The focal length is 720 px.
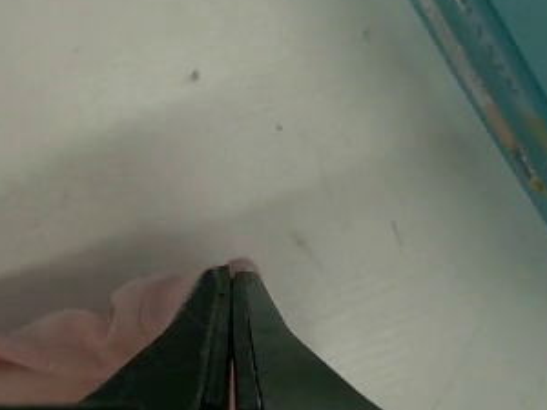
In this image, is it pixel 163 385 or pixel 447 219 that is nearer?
pixel 163 385

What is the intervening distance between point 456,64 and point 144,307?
0.16 metres

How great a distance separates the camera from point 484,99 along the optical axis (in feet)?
0.97

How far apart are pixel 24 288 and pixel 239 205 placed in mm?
93

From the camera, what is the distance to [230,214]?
0.971ft

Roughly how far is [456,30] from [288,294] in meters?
0.13

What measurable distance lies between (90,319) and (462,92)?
0.603 feet

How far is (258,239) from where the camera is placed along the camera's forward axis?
0.980 ft

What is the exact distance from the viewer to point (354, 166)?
1.001ft

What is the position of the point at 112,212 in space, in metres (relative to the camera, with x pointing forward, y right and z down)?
(0.286, -0.065, 0.003)

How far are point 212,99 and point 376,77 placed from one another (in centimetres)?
7.0

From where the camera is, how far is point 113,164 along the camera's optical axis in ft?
0.94

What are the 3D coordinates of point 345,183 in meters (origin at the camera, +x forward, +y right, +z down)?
(0.305, 0.030, -0.009)

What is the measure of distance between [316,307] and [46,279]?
112 millimetres

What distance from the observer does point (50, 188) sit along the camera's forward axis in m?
0.28

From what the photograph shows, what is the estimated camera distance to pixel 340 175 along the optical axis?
11.97 inches

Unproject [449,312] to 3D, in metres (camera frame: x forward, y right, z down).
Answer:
(0.318, 0.077, 0.047)

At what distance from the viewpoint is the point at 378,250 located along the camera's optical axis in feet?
1.02

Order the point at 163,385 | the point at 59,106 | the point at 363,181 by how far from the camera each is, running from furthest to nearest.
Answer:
the point at 363,181, the point at 59,106, the point at 163,385

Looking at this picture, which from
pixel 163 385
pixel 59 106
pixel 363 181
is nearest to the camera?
pixel 163 385

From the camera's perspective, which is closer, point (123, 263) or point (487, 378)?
point (123, 263)

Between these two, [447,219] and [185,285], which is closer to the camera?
[185,285]

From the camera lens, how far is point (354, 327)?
31.0cm
